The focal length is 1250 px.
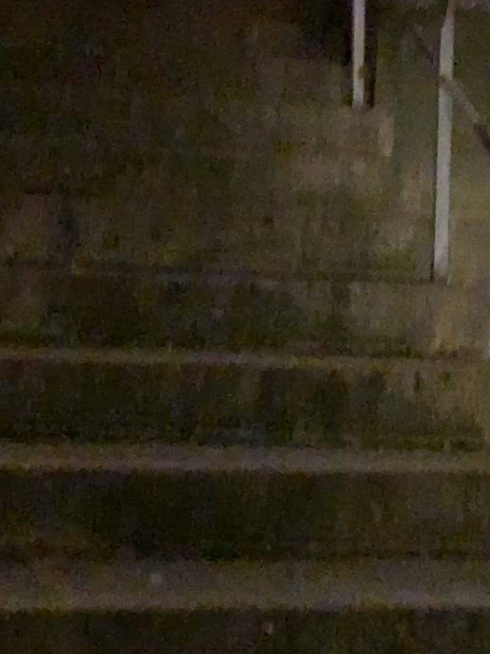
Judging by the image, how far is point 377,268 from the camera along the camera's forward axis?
124 inches

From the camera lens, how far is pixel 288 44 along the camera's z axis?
14.9 feet

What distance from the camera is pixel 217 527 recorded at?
224 cm

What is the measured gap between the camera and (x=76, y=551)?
2132mm

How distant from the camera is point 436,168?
3.07m

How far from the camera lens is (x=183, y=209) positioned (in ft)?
11.0

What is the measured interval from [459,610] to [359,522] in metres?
0.38

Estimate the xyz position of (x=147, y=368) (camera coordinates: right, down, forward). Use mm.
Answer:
(-206, 88, 2643)

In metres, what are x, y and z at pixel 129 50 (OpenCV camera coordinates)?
(-0.39, -0.93, 4.35)

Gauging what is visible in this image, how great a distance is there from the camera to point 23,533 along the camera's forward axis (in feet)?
7.09

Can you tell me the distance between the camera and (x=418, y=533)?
2309 mm

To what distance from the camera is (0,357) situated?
2605 millimetres

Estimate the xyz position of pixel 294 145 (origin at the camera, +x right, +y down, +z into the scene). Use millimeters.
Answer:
(148, -538, 3788)
